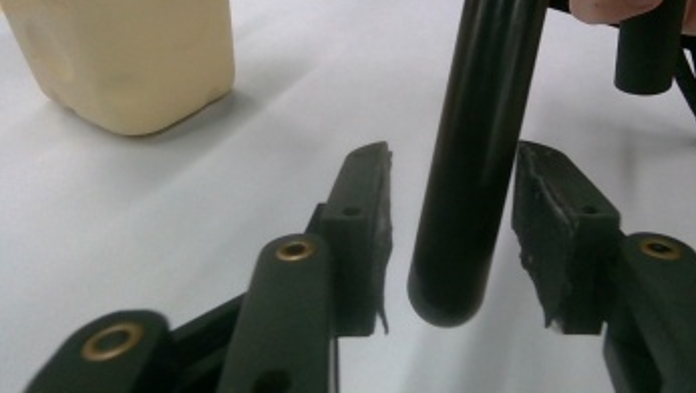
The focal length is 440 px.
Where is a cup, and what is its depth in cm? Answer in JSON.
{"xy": [125, 21], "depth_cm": 19.1}
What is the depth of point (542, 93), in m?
0.350
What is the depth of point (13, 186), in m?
0.198
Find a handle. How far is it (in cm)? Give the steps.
Location: (481, 111)
Endpoints: (444, 108), (521, 123)
Span in the image = √((521 − 444)² + (123 − 108)²) = 78 px
Physical span ≈ 1.5 cm
Depth = focal length × physical span ÷ span in the image = 440 × 1.5 ÷ 78 = 8.5 cm
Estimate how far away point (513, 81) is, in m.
0.079
